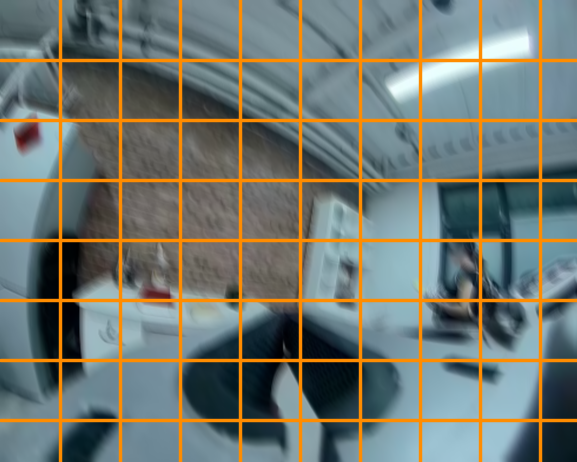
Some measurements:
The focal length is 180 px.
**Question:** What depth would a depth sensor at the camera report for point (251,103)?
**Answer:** Looks like 1.43 m.

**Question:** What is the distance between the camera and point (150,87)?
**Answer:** 1.02 m, roughly.

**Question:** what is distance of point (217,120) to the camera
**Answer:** I'd say 1.42 m.

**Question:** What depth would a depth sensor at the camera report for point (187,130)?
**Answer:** Roughly 1.26 m from the viewpoint.

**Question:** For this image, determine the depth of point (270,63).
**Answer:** The camera is 1.30 m from point (270,63).

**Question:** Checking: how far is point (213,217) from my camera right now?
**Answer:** Somewhere near 1.41 m.

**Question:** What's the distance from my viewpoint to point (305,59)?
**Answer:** Maybe 1.23 m.

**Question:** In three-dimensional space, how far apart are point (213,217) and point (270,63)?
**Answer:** I'd say 1.57 m.

